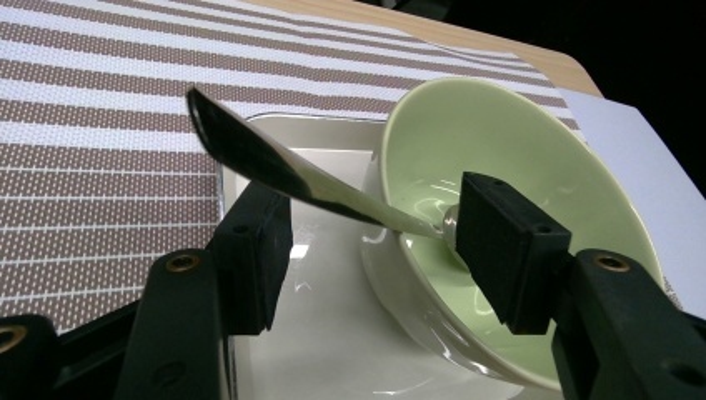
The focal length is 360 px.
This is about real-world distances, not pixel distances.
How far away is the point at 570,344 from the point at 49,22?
246 mm

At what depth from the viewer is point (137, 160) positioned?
0.513 ft

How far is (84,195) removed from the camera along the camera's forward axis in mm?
141

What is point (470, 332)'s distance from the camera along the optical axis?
0.094 meters

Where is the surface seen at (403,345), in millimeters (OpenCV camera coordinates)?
(21, 61, 152)

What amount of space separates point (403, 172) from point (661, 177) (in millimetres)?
292

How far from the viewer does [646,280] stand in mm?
67

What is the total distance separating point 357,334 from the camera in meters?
0.149

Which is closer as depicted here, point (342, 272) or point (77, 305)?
point (77, 305)

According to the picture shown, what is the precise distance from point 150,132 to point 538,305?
16.8 cm

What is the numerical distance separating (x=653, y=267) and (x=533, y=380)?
0.081 metres

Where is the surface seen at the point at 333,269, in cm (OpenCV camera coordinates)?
(-0.8, 3.0, 15.9)

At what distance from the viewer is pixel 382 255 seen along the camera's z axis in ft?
0.379

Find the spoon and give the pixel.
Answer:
(283,170)

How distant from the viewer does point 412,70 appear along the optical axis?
0.257m

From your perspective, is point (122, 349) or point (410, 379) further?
point (410, 379)

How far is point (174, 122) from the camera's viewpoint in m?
0.172

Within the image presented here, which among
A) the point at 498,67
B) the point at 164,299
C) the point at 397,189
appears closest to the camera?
the point at 164,299

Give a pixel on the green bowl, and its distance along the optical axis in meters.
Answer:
(517, 167), 0.179 meters
